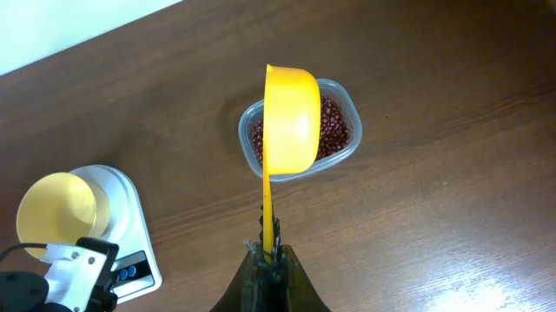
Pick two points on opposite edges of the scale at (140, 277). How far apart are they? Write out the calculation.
True size ≈ 21.4 cm
Edges: (97, 164), (144, 294)
Apparent size = √((144 - 97)² + (294 - 164)²) = 138 px
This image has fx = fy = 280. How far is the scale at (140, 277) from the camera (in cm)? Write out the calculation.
Depth = focal length × true size / apparent size = 280 × 21.4 / 138 = 43.4 cm
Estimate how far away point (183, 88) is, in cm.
50.2
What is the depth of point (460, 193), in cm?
41.0
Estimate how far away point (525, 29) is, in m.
0.451
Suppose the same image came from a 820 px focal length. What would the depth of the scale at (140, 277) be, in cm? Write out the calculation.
Depth = focal length × true size / apparent size = 820 × 21.4 / 138 = 127.2 cm
